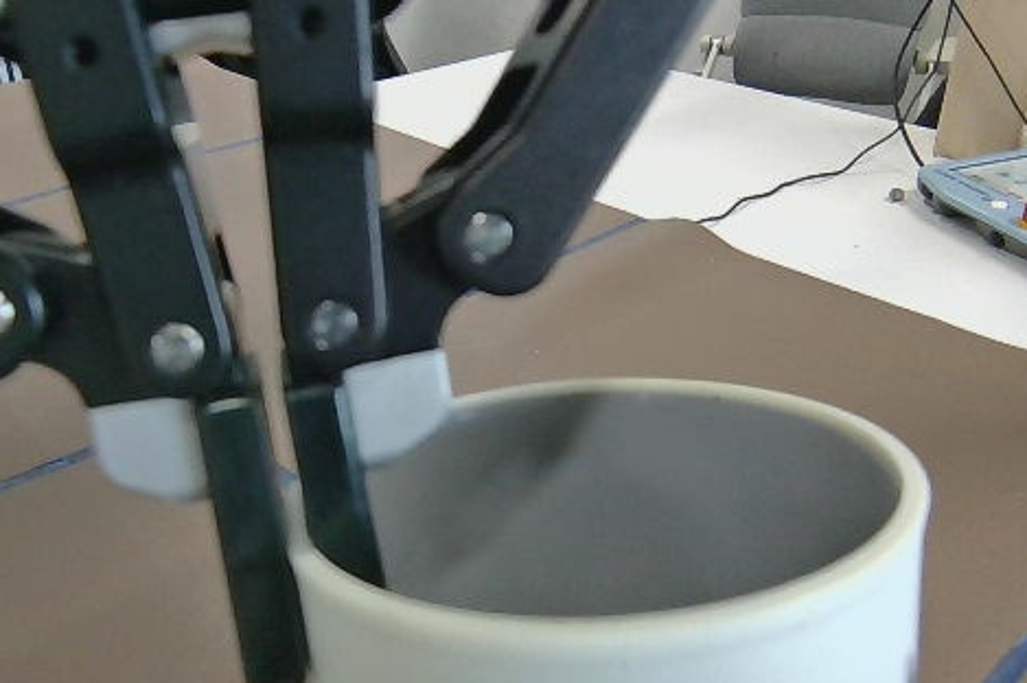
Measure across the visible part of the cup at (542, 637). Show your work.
Actual size ~ 7.3 cm
Endpoints: (309, 637), (916, 637)
Apparent size = 916 - 309 = 607 px
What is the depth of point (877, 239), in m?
1.01
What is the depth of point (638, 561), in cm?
17.2
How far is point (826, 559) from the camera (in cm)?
14.7
